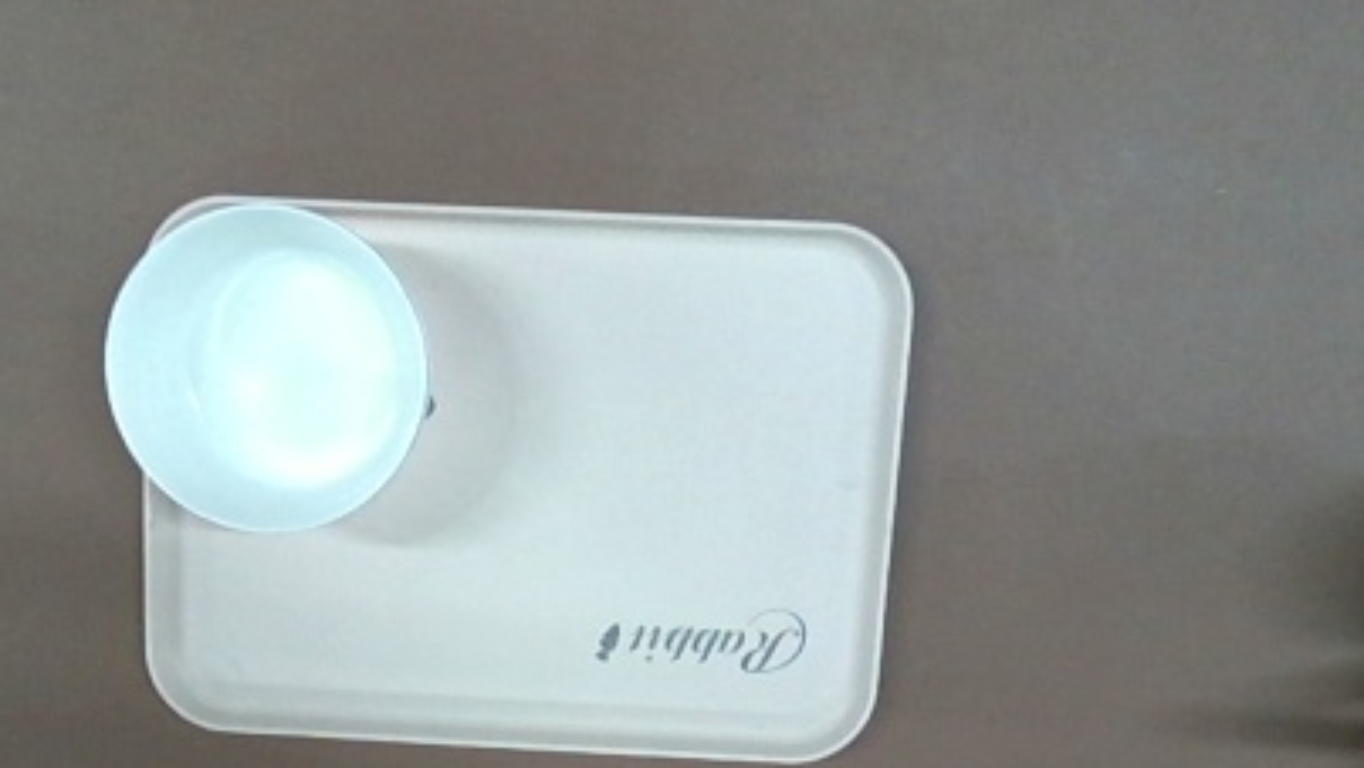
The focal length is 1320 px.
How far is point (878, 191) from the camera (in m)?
0.515
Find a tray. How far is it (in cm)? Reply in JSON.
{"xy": [736, 458], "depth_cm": 53.5}
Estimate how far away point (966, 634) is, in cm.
54.7
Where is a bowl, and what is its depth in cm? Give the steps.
Location: (265, 360)
Opposite edges: (267, 204), (267, 532)
Apparent span = 532 - 204 = 328 px
Actual span ~ 12.2 cm
Distance = focal length * actual span / apparent span = 1320 * 12.2 / 328 = 49.1 cm
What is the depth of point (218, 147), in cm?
52.2
